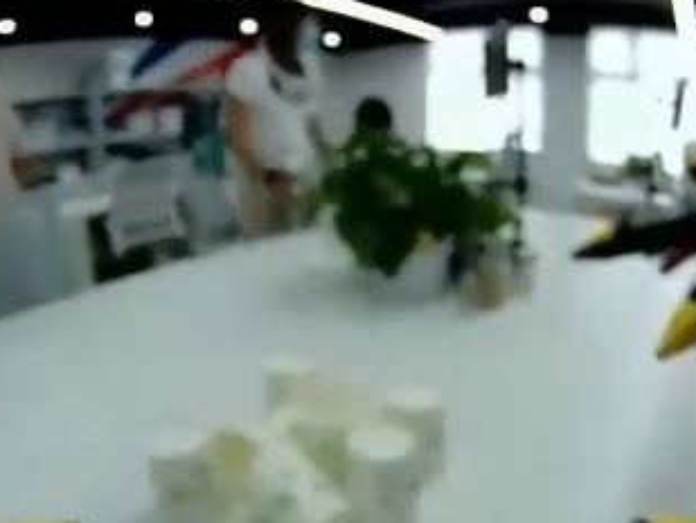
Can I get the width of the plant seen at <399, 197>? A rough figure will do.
30 cm
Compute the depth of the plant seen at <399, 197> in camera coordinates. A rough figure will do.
75 cm
